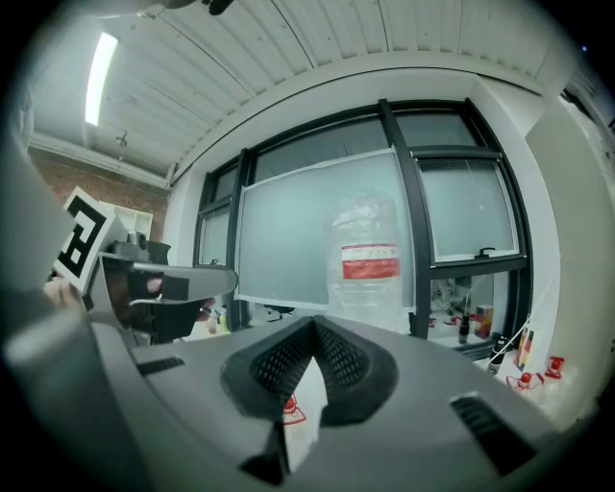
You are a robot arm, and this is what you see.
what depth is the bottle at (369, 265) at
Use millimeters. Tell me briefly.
Depth: 380 millimetres.
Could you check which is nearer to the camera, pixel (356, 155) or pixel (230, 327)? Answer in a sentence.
Pretty sure it's pixel (356, 155).
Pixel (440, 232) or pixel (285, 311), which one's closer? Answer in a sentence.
I'd say pixel (440, 232).
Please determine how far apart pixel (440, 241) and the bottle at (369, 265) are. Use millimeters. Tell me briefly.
Best guess: 773 millimetres.
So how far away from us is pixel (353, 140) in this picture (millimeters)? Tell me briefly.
Around 1151 millimetres.
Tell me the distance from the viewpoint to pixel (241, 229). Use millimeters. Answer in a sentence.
I'd say 1469 millimetres.
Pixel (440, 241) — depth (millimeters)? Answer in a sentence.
That's 752 millimetres.
